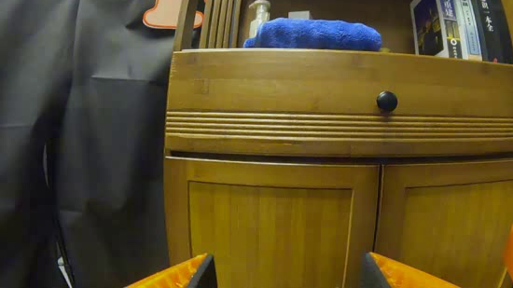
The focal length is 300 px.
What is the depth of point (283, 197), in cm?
33.7
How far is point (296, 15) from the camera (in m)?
0.62
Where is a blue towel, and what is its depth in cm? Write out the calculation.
Pixel: (288, 33)
Edge pixels: (258, 32), (380, 35)
Apparent size = sqrt((380 - 258)^2 + (35 - 32)^2) = 122 px
Physical size: about 16.7 cm
Distance = focal length * physical size / apparent size = 300 * 16.7 / 122 = 41.1 cm
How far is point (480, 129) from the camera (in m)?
0.33
